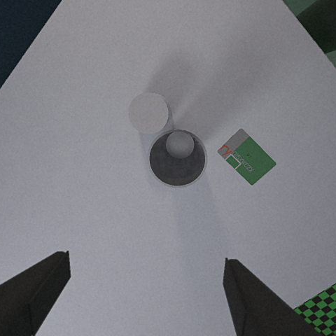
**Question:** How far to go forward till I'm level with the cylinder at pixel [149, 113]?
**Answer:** 24.5 cm

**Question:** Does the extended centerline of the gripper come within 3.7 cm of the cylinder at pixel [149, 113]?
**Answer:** no

